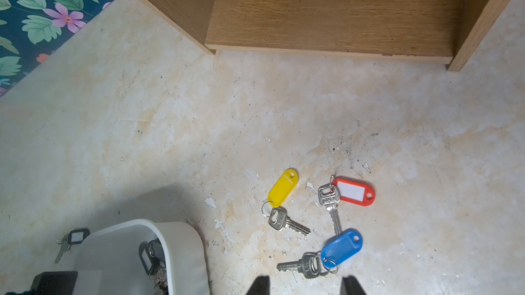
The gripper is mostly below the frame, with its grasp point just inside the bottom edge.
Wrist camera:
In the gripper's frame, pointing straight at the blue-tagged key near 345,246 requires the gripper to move down.
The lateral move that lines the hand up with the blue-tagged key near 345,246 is 2.0 in to the right.
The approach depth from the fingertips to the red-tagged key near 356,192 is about 5.4 in.
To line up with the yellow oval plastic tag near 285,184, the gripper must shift left.
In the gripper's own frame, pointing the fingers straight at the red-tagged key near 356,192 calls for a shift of 2.5 in to the right and 1.8 in down.
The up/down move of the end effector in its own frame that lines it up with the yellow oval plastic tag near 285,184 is 2.0 in down.
